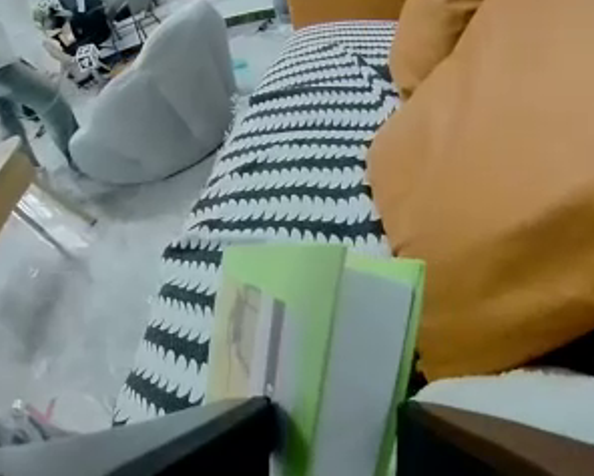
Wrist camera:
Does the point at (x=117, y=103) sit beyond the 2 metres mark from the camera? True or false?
false
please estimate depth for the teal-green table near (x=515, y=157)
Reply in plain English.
I'd need a view that shows the teal-green table, and this one doesn't.
